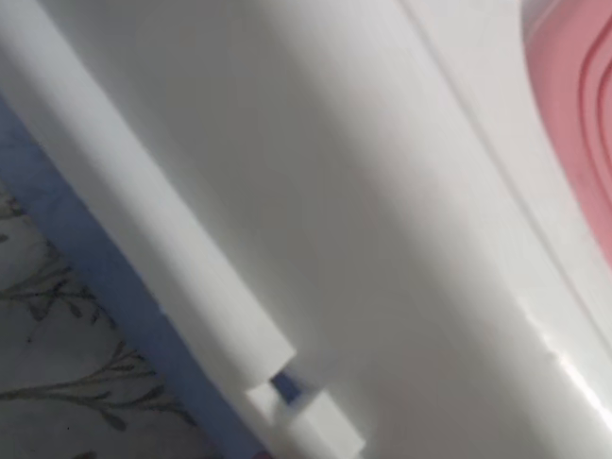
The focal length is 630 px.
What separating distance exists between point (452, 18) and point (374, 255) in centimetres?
2.7

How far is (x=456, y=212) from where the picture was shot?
0.069 metres

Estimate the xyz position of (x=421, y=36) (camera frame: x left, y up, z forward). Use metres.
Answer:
(-0.013, 0.019, 0.069)

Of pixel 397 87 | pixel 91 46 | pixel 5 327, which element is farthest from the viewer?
pixel 5 327

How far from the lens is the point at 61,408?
6.51 inches

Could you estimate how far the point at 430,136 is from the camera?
0.225 feet

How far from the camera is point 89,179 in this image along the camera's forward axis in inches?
4.00

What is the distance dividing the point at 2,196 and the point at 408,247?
0.413ft

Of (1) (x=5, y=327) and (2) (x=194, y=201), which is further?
(1) (x=5, y=327)

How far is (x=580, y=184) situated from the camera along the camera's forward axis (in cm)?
8.5

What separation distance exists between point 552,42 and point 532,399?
0.048m

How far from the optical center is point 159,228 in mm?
99

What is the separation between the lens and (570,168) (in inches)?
3.34

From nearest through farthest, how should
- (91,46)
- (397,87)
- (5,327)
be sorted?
(397,87)
(91,46)
(5,327)

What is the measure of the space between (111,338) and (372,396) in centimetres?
9.8

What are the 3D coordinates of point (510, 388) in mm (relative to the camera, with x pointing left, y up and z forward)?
(-25, -18, 74)

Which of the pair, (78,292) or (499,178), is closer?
(499,178)

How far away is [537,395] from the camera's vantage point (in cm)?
7.2

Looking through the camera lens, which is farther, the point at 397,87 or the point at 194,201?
the point at 194,201

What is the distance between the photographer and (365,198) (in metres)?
0.074

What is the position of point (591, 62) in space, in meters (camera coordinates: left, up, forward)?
(-0.043, 0.024, 0.089)

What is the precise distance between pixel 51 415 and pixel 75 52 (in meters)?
0.096

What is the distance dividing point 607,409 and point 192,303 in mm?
61
